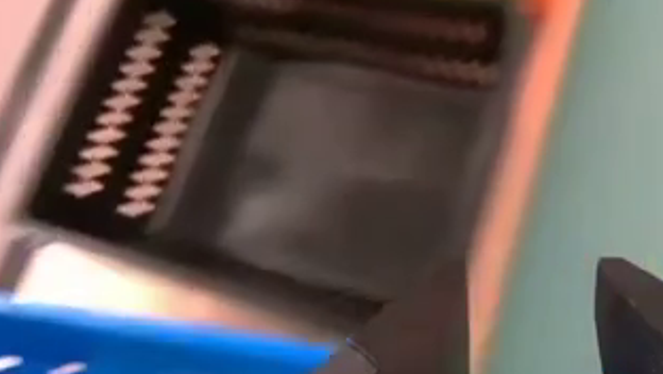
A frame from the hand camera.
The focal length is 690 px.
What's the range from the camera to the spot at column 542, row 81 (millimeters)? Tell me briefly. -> Roughly 250 millimetres from the viewpoint.
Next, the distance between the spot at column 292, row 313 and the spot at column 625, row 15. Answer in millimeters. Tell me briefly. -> About 200 millimetres, straight-line.
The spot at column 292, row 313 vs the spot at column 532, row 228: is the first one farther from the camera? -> nope
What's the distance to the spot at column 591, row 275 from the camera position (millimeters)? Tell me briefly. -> About 264 millimetres.
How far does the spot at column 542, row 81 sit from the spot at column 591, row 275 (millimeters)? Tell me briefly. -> Around 81 millimetres, point to point.
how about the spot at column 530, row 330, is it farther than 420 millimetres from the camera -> nope
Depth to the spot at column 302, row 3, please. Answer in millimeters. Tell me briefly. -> 255 millimetres from the camera.
